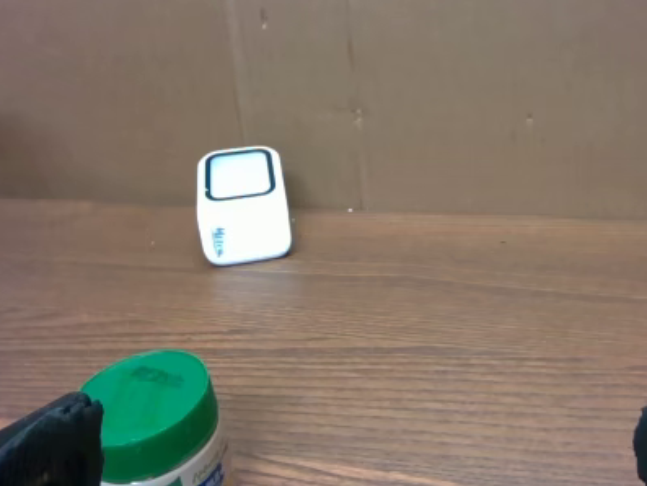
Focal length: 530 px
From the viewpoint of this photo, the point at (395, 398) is thirty-six centimetres away.
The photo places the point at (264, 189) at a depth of fifty-six centimetres.
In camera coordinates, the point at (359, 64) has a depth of fifty-nine centimetres.
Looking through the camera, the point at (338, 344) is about forty-two centimetres away.
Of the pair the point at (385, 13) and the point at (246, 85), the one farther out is the point at (246, 85).
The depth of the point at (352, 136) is sixty-three centimetres.
